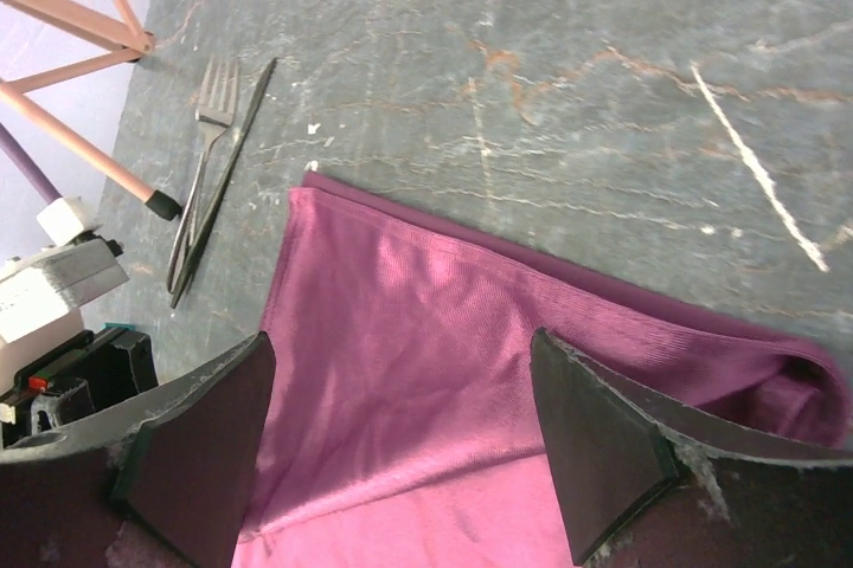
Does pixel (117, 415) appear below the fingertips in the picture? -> Yes
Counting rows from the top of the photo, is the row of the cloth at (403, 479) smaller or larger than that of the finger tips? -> Larger
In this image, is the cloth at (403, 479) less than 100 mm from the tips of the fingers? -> Yes
